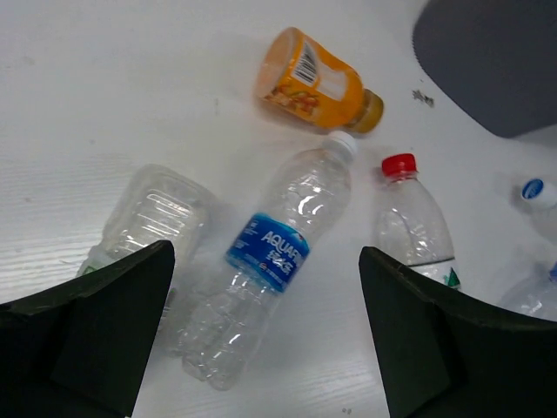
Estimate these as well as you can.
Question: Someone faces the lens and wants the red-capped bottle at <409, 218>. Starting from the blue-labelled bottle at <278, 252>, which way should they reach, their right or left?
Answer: Left

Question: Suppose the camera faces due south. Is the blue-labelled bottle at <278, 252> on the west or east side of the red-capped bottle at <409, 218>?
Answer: East

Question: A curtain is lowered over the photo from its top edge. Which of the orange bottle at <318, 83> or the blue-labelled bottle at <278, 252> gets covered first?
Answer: The orange bottle

